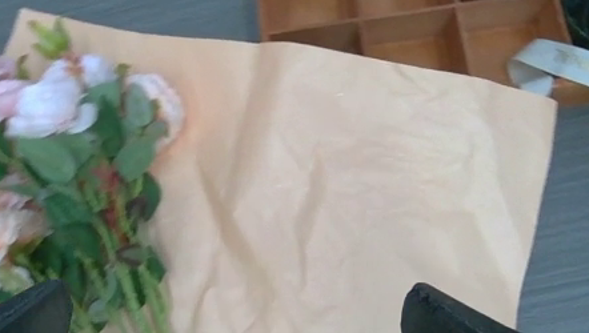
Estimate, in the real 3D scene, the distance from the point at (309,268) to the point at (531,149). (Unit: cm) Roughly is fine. I get 20 cm.
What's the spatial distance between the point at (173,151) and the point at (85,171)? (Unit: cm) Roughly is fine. Roughly 11 cm in a straight line.
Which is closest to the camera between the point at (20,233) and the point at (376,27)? The point at (20,233) is nearer the lens.
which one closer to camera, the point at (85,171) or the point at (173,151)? I'd say the point at (85,171).
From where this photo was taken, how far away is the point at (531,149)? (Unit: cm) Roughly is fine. 49 cm, roughly.
